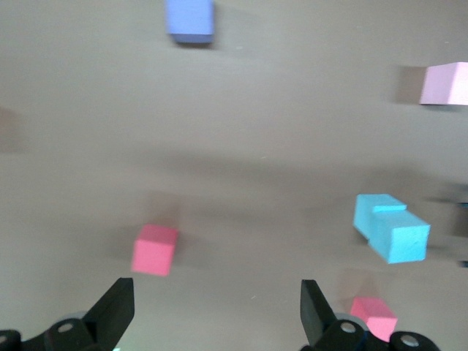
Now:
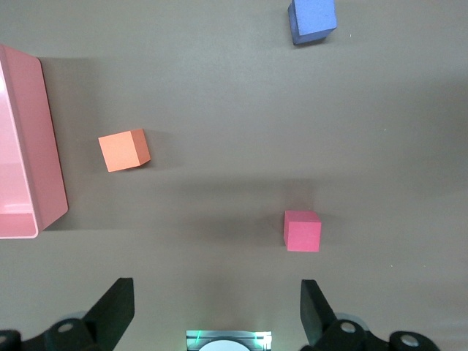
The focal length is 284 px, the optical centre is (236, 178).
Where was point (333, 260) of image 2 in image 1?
[193, 283]
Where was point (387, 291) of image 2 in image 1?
[246, 320]
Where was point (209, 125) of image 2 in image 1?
[67, 113]
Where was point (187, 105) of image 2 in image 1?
[41, 84]
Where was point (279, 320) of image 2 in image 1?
[130, 336]
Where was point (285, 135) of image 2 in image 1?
[155, 142]
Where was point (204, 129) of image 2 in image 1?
[60, 115]
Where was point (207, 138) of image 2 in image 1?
[63, 127]
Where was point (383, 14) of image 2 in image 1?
[277, 33]
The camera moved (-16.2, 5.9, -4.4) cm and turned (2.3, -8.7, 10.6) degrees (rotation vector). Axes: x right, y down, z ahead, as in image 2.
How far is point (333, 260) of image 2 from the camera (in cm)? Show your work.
Same point in image 1: (193, 283)
Lens distortion: small
With the camera's turn undone = (193, 283) rotated by (-2.3, 8.7, -10.6) degrees = (257, 298)
Parallax in x = 257 - 333 = -76 px
Pixels from centre = 257 - 236 = 21 px
Depth = (focal length * move right - pixels from centre * move ahead) / parallax = (284 * (-16.2) - 21 * (-4.4)) / (-76) = (-4600.8 - (-92.4)) / (-76) = -4508.4 / (-76) = 59.3 cm
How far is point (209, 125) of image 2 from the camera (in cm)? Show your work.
Same point in image 1: (67, 113)
Lens distortion: small
With the camera's turn undone = (67, 113) rotated by (-2.3, 8.7, -10.6) degrees = (114, 155)
Parallax in x = 114 - 209 = -95 px
Pixels from centre = 114 - 236 = -122 px
Depth = (focal length * move right - pixels from centre * move ahead) / parallax = (284 * (-16.2) - (-122) * (-4.4)) / (-95) = (-4600.8 - 536.8) / (-95) = -5137.6 / (-95) = 54.1 cm
